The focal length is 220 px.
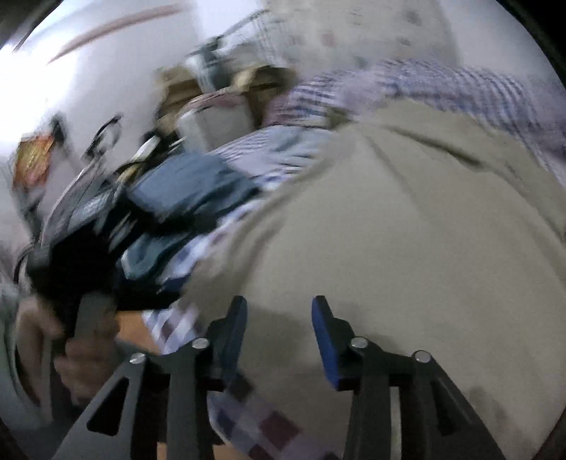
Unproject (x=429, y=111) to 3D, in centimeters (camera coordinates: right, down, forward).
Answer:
(34.9, -30.8, 34.3)

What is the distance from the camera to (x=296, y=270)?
200 millimetres

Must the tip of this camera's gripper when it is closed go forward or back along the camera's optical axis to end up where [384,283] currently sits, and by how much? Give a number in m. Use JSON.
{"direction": "forward", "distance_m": 0.028}

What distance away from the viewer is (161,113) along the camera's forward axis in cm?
135.6

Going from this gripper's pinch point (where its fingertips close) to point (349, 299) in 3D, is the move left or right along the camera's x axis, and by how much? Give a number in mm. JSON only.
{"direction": "right", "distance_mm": 54}

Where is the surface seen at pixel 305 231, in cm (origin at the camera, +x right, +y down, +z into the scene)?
(2.9, -1.4, 23.5)

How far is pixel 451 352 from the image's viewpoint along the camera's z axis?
0.312 feet

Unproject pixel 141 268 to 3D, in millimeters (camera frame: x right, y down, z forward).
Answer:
(-220, 39, 295)

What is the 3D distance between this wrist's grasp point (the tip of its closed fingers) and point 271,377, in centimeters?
6.0

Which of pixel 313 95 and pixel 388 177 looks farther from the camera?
pixel 313 95

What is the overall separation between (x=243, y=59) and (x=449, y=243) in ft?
6.34

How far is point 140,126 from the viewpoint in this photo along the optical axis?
1429 mm

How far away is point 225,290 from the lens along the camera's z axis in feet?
0.69

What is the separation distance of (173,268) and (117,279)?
0.13 m

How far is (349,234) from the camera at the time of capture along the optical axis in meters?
0.21

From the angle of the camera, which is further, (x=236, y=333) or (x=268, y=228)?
(x=268, y=228)

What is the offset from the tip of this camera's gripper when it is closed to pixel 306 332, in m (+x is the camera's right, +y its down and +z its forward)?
(0.019, 0.030, 0.024)

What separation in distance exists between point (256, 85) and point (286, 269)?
153.1cm

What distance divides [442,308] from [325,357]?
10.4 cm

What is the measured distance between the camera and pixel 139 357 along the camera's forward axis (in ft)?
0.21

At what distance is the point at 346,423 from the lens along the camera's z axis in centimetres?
9.4

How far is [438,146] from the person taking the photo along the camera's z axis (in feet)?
0.87

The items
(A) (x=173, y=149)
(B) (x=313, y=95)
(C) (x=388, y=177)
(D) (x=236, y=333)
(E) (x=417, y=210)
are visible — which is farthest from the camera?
(A) (x=173, y=149)

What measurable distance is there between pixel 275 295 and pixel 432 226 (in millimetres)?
165

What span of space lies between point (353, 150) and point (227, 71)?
1594mm

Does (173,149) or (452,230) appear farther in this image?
(173,149)

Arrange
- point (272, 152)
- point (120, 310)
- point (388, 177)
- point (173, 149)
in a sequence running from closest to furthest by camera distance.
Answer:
point (120, 310)
point (388, 177)
point (272, 152)
point (173, 149)
